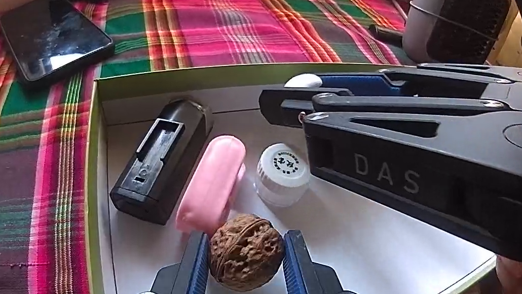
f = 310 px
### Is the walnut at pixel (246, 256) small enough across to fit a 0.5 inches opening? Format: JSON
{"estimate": false}

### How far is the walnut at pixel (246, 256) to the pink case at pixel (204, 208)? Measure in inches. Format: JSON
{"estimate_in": 1.1}

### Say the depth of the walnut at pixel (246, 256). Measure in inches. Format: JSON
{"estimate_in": 4.3}

